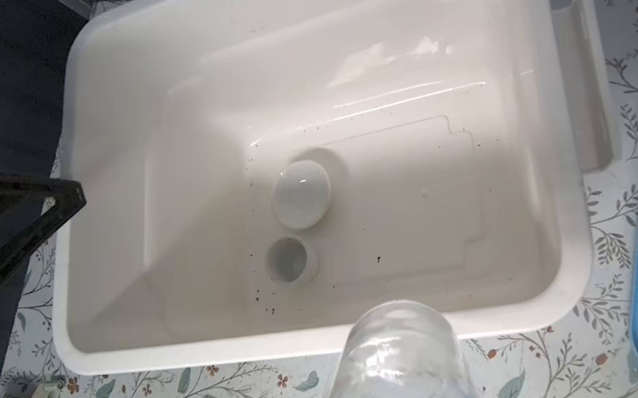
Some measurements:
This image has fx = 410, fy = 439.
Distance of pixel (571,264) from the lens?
6.3 inches
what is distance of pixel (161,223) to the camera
14.4 inches
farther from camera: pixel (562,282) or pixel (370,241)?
Pixel (370,241)
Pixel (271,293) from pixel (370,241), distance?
4.5 inches
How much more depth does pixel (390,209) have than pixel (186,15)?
2.3 inches
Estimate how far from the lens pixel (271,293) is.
16.7 inches
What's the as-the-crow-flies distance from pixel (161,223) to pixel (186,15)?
5.9 inches
